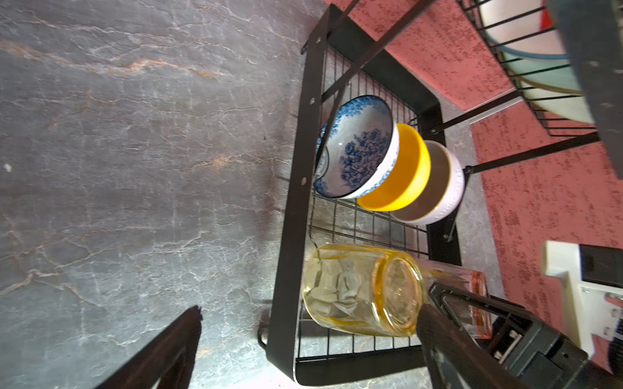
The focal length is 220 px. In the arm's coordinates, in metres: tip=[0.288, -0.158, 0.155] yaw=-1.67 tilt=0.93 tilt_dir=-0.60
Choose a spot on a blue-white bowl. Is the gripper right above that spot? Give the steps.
Blue-white bowl: at (360, 153)
Going straight down, the gripper lands at: (223, 292)
Error right in the picture ≈ 0.143 m
Error up in the picture ≈ 0.156 m
Picture right, in the arm's axes = (cos(yaw), sin(yaw)) = (cos(-1.67), sin(-1.67)) = (-0.099, -0.995)
Picture up, in the arm's axes = (-sin(yaw), cos(yaw)) = (0.995, -0.099)
Move = error right · picture right + error up · picture up = 0.143 · (-0.099, -0.995) + 0.156 · (0.995, -0.099) = (0.141, -0.158) m
New position = tip + move = (0.288, -0.158) + (0.141, -0.158) = (0.429, -0.316) m
Distance to move = √(0.141² + (-0.158)²) = 0.212 m
Lined up (within 0.02 m)? 0.212 ≥ 0.02, so no
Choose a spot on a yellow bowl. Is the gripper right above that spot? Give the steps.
Yellow bowl: at (403, 185)
Going straight down, the gripper lands at: (223, 292)
Error right in the picture ≈ 0.160 m
Error up in the picture ≈ 0.103 m
Picture right, in the arm's axes = (cos(yaw), sin(yaw)) = (cos(-1.67), sin(-1.67)) = (-0.099, -0.995)
Picture up, in the arm's axes = (-sin(yaw), cos(yaw)) = (0.995, -0.099)
Move = error right · picture right + error up · picture up = 0.160 · (-0.099, -0.995) + 0.103 · (0.995, -0.099) = (0.087, -0.169) m
New position = tip + move = (0.288, -0.158) + (0.087, -0.169) = (0.375, -0.327) m
Distance to move = √(0.087² + (-0.169)²) = 0.190 m
Lined up (within 0.02 m)? 0.190 ≥ 0.02, so no
